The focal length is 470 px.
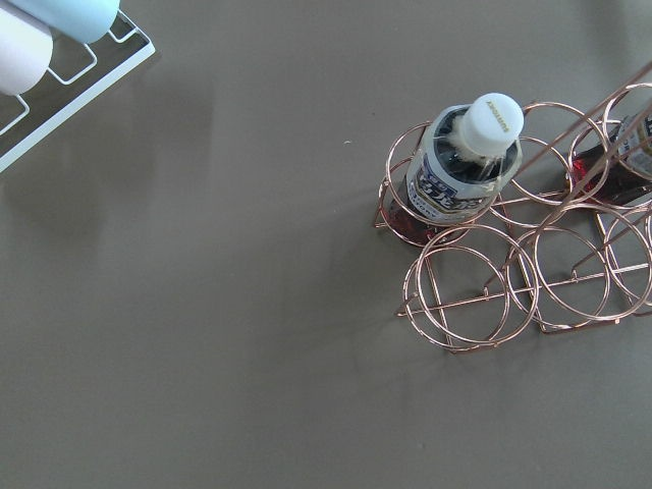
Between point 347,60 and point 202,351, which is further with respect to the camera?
point 347,60

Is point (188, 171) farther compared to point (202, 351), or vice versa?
point (188, 171)

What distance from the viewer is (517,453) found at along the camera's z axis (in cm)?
40.9

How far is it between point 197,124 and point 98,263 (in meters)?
0.171

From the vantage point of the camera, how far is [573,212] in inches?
18.50

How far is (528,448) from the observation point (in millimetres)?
411

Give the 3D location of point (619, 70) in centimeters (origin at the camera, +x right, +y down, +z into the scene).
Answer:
(32.0, -19.3, 51.5)

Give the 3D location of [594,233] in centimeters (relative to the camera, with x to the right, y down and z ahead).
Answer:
(26.3, -1.3, 46.5)

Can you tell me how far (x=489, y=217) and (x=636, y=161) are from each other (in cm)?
13.7

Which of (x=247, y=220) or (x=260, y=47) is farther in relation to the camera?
(x=260, y=47)

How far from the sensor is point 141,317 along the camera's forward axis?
0.440 meters

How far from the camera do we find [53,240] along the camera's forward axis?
1.509ft

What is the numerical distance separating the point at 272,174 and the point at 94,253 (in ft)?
0.618

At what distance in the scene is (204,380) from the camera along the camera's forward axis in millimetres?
425

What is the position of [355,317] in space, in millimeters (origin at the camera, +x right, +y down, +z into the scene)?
(26, 65, 441)

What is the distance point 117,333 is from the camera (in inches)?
17.17

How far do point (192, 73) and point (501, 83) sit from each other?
13.14 inches

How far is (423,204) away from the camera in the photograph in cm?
34.8

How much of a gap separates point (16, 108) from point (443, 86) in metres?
0.448

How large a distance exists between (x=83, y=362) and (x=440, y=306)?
1.086 ft

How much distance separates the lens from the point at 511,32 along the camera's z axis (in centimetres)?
52.7
